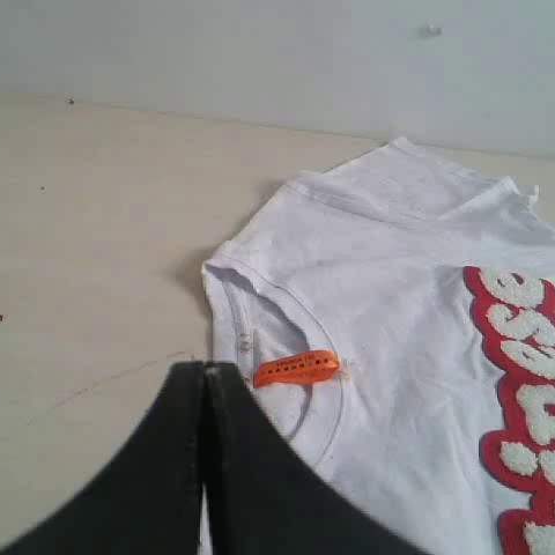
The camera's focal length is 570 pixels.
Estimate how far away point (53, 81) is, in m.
0.66
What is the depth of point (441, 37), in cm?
58.6
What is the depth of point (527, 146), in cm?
64.9
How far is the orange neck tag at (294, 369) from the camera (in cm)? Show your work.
Real size ~ 1.7 cm
Edges: (291, 356), (299, 384)
Apparent size = sqrt((299 - 291)**2 + (384 - 356)**2) = 29 px
Distance = focal length * real size / apparent size = 570 * 1.7 / 29 = 33.4 cm
